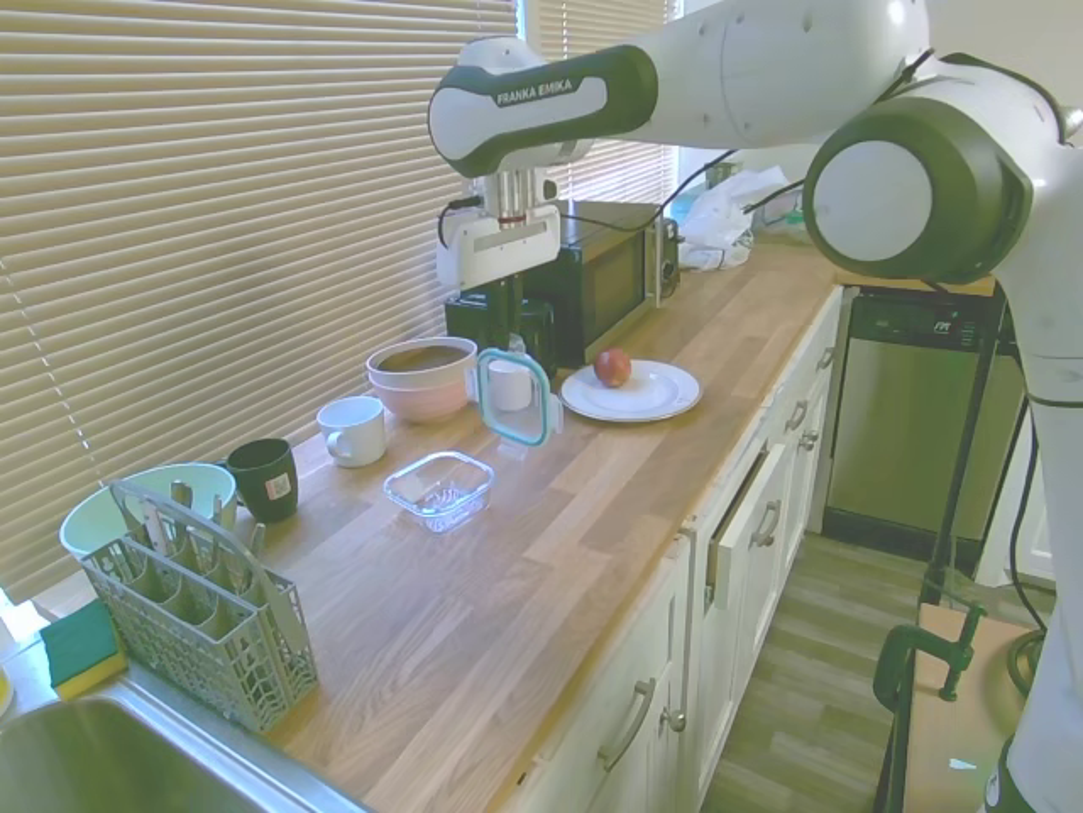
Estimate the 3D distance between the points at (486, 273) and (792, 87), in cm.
41.3
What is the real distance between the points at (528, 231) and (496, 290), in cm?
8.5
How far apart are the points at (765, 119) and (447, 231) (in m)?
0.371
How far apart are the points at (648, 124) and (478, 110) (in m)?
0.166
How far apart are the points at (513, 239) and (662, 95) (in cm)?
33.1
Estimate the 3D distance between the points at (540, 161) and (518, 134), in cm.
9.9
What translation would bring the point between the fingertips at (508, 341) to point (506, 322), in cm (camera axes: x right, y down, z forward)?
-0.1, -2.1, -2.8
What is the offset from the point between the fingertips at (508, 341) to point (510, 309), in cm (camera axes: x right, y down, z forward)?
0.4, -3.8, -2.9
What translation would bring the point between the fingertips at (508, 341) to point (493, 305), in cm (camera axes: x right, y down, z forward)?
-1.8, -4.2, -3.2
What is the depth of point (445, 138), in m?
0.627
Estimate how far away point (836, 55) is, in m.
0.424
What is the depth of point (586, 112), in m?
0.533
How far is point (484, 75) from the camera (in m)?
0.601
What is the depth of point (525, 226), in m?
0.825
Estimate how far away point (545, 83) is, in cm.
54.6
